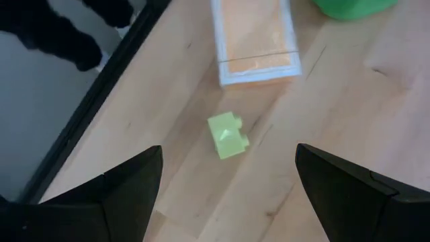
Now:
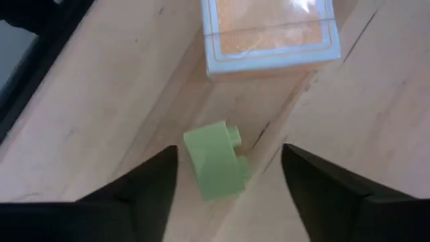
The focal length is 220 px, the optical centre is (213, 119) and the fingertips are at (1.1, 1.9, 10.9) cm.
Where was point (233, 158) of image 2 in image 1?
[238, 134]
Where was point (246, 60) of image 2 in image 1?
[245, 76]
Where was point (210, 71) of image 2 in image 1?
[222, 83]
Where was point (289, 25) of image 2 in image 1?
[270, 55]
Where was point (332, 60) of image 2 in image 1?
[296, 75]
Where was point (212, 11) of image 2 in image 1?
[223, 47]
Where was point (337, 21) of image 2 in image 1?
[299, 53]
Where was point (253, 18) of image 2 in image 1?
[248, 51]
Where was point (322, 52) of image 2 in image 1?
[290, 71]
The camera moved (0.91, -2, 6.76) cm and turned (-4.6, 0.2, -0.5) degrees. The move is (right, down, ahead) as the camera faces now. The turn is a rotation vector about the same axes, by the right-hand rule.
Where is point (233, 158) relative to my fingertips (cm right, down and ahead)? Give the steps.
Match in image 1: (238, 134)
Lens distortion: small
Without the rotation = (238, 134) rotated by (4.6, -0.2, 0.5) degrees = (237, 117)
Shift in y = 117 − 158 = -41 px
Pixels from centre = 117 − 119 = -2 px
Depth = (focal length × move down − pixels from centre × move ahead) ÷ shift = (220 × (-2) − (-2) × 6.76) ÷ (-41) = (-440 − (-13.52)) ÷ (-41) = -426.48 ÷ (-41) = 10.4 cm
Right of the camera = (x − centre x) × depth ÷ focal length = (233 − 213) × 10.4 ÷ 220 = 0.9 cm
Down from the camera = (y − centre y) × depth ÷ focal length = (158 − 119) × 10.4 ÷ 220 = 1.8 cm
Offset = (right, down, depth) − fingertips = (0.9, 1.8, 10.4) − (1.1, 1.9, 10.9) = (-0.2, -0.1, -0.5) cm
Would closing now pinch that exact spot? yes
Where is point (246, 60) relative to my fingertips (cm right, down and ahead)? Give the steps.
Match in image 1: (245, 76)
Lens distortion: small
Without the rotation = (245, 76) rotated by (4.6, -0.2, 0.5) degrees = (245, 58)
Shift in y = 58 − 60 = -2 px, too small to triangulate
Depth by eye ≈ 10.9 cm
Right of the camera = (x − centre x) × depth ÷ focal length = (246 − 213) × 10.9 ÷ 220 = 1.6 cm
Down from the camera = (y − centre y) × depth ÷ focal length = (60 − 119) × 10.9 ÷ 220 = -2.9 cm
Offset = (right, down, depth) − fingertips = (1.6, -2.9, 10.9) − (1.1, 1.9, 10.9) = (0.5, -4.8, 0.0) cm
Would closing now pinch that exact spot? no
